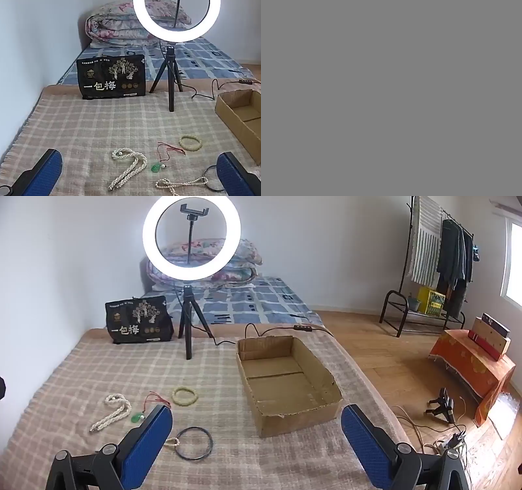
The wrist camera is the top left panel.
* **object width the black snack bag located at <111, 77>:** 0.147 metres
* **camera-to-black snack bag located at <111, 77> distance:** 0.632 metres
* **the black snack bag located at <111, 77> span:** 0.235 metres
* **the cardboard box located at <255, 120> observed depth:** 0.512 metres
